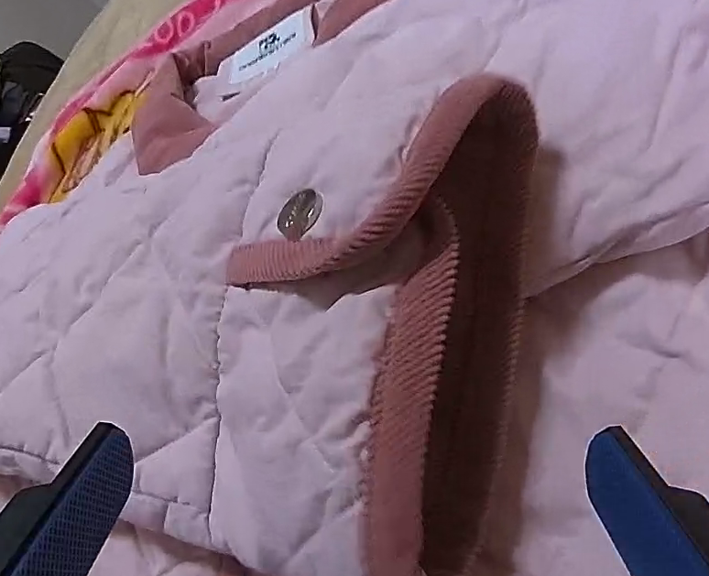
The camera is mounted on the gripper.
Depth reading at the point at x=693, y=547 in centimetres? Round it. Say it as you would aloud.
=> seven centimetres
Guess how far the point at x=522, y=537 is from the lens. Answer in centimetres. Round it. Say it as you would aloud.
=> thirteen centimetres
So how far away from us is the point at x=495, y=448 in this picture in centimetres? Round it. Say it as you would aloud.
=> thirteen centimetres
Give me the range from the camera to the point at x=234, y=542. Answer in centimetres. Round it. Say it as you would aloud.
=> fourteen centimetres
